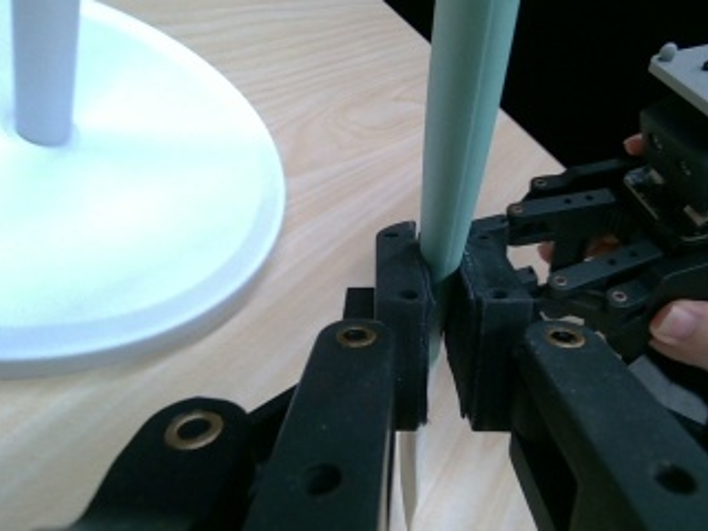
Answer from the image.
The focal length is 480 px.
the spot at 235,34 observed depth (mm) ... 338
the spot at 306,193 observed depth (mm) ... 278
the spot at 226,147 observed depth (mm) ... 254
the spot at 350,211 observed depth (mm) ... 287
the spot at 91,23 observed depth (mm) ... 261
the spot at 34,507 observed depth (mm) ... 149
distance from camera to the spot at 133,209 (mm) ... 209
